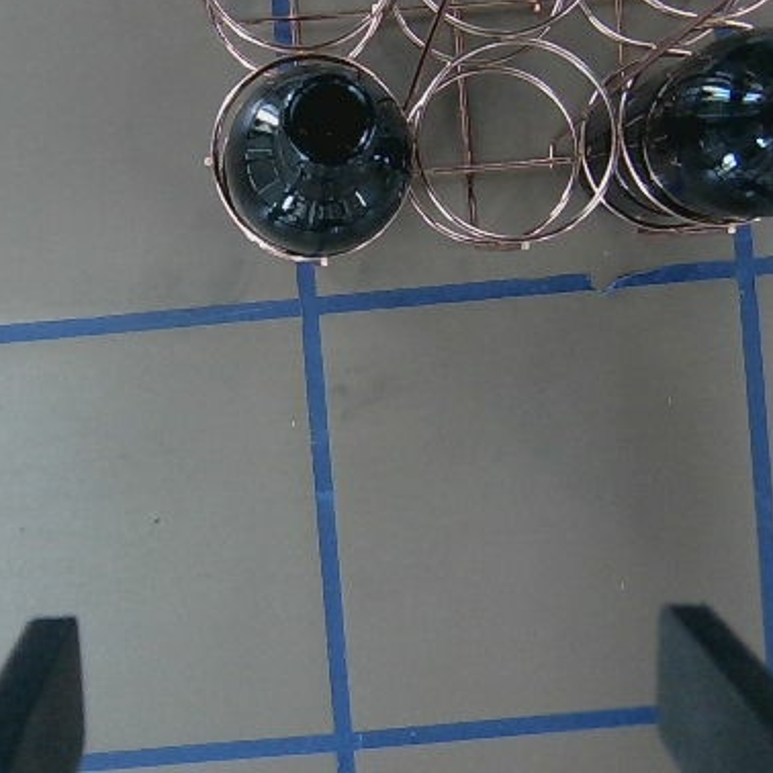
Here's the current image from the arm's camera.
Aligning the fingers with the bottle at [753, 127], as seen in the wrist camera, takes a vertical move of 0.097 metres up.
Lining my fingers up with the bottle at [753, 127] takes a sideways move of 0.152 metres to the right.
